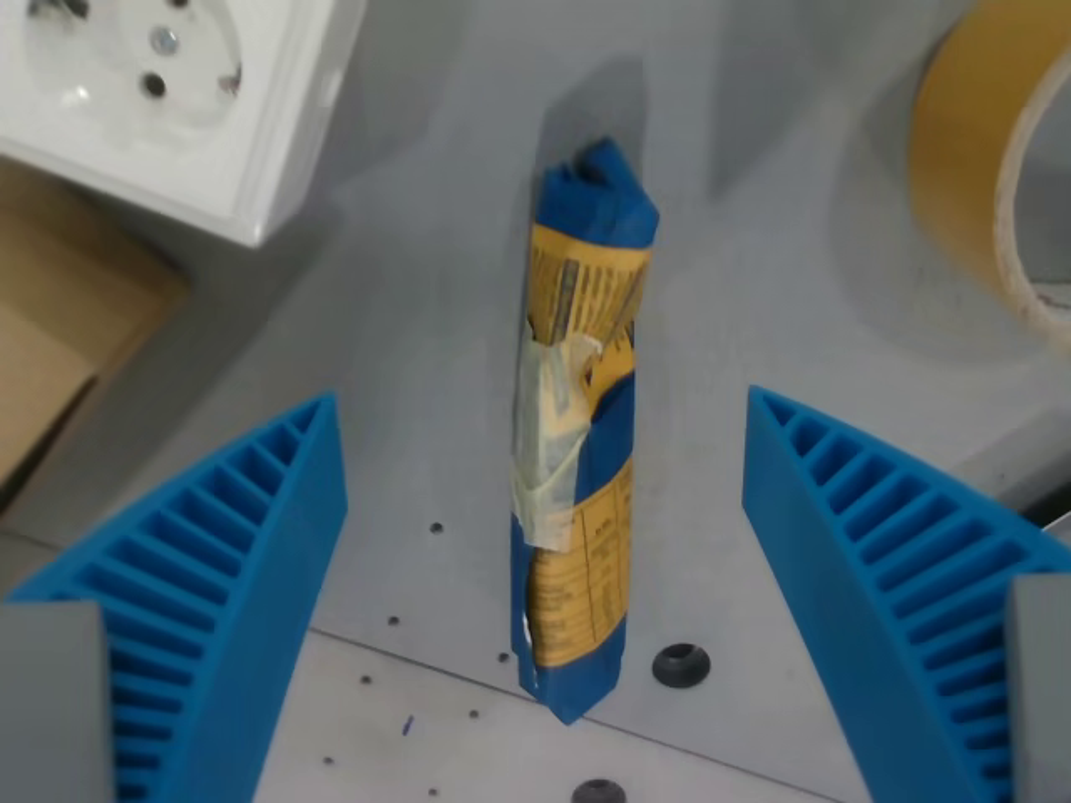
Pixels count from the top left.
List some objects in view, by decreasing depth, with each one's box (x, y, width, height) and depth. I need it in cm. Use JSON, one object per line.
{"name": "black metallic object", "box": [653, 642, 58, 47], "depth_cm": 31.5}
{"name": "blue and yellow wrapper", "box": [510, 141, 149, 583], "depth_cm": 21.8}
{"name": "brown cardboard box", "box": [0, 161, 186, 349], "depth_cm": 21.5}
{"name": "yellow tape roll", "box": [909, 0, 162, 348], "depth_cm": 21.2}

